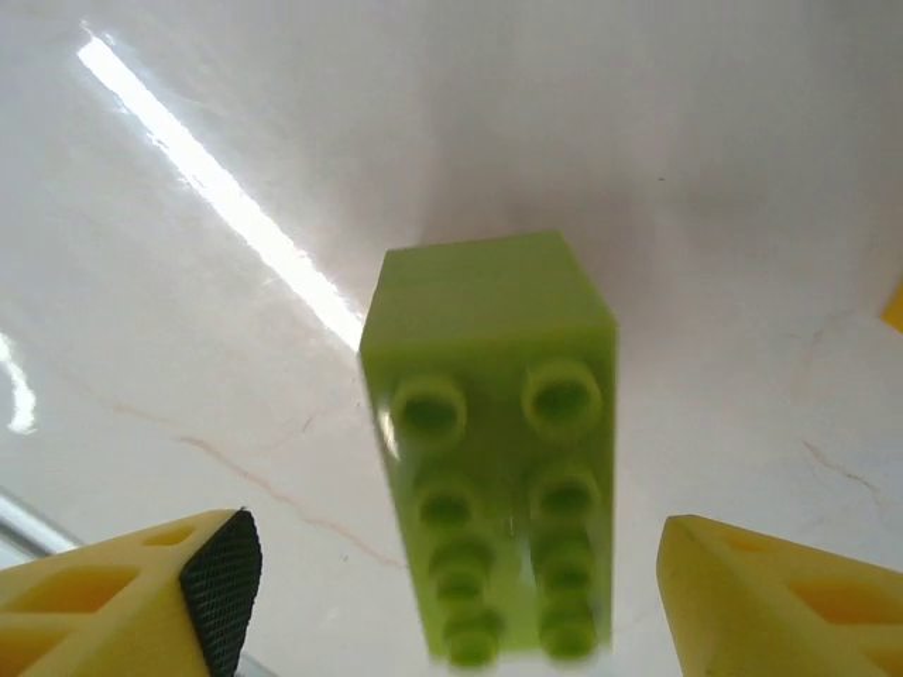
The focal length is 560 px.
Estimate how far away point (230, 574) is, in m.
0.084
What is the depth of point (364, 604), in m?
0.206
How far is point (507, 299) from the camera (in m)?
0.080
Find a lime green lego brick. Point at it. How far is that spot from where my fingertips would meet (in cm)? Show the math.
Where the fingertips would meet: at (456, 536), depth ≈ 9.4 cm
Lime green lego brick: at (487, 344), depth ≈ 6.8 cm
Ahead = object depth - fingertip depth = 6.8 - 9.4 = -2.6 cm
Right of the fingertips ≈ 0.3 cm
Down from the fingertips ≈ -3.3 cm
Total distance = √(ahead² + right² + down²) = √((-2.6)² + 0.3² + (-3.3)²) = 4.2 cm
